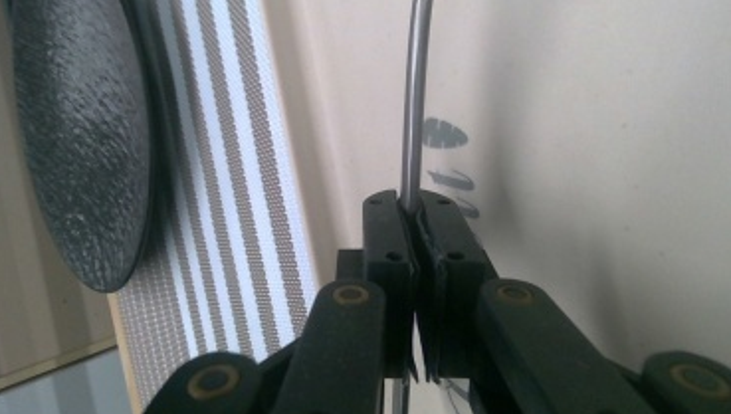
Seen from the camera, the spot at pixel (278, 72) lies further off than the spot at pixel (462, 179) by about 0.9 inches.
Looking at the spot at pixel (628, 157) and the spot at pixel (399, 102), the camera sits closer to the spot at pixel (628, 157).
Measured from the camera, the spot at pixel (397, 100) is 5.0 inches away.
